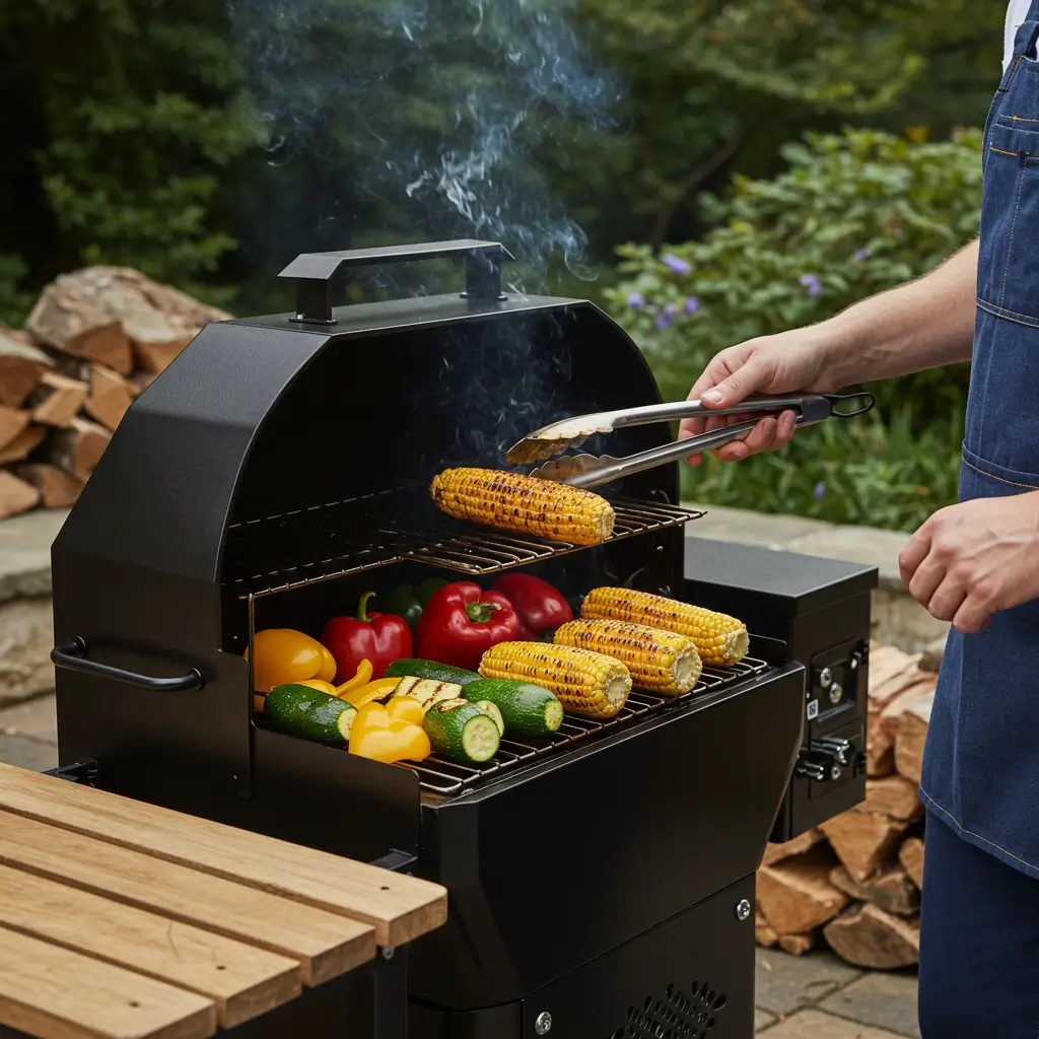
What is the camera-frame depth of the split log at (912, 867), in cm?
351.4
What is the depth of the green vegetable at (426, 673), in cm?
226.8
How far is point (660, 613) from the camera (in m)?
2.361
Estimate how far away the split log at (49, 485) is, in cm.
564.1
